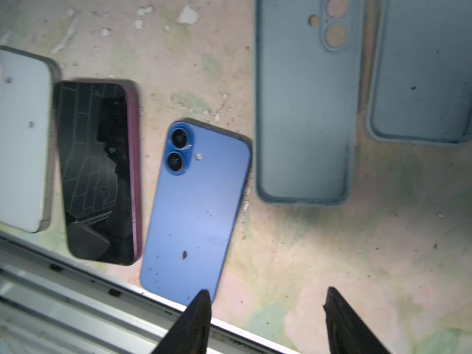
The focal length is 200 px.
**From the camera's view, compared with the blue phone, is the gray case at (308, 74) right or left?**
Right.

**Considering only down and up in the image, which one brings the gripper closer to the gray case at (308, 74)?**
Up.

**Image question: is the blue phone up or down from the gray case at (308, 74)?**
Down.

